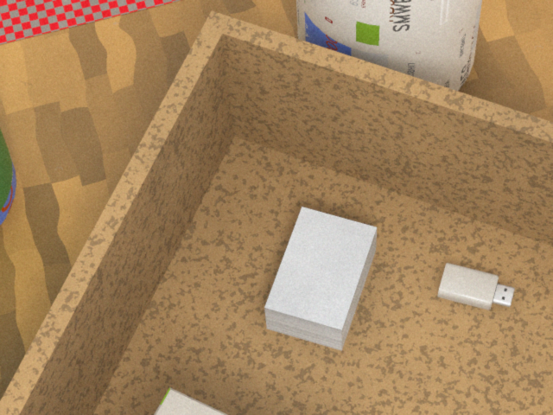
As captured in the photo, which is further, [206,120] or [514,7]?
[514,7]

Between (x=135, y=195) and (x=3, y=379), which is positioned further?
(x=3, y=379)

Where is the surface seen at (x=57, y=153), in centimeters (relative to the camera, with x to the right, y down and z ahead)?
(-9.0, -2.2, 62.0)

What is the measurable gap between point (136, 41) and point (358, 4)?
13.0cm

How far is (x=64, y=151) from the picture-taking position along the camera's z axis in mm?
620

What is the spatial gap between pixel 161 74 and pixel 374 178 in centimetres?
10.5

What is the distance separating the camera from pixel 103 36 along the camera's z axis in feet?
2.123

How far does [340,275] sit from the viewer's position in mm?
562

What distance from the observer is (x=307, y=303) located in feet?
1.829

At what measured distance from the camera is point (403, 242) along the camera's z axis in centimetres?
58.9

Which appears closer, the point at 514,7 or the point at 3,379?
the point at 3,379

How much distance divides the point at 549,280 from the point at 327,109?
4.25 inches

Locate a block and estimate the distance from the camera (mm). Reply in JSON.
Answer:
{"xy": [320, 278], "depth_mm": 562}

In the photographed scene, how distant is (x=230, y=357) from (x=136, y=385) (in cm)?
3.6

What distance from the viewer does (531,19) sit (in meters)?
0.643

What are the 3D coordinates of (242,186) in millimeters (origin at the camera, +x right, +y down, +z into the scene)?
(-14, -8, 604)

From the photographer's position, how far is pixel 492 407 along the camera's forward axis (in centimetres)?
55.5

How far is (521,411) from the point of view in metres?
0.554
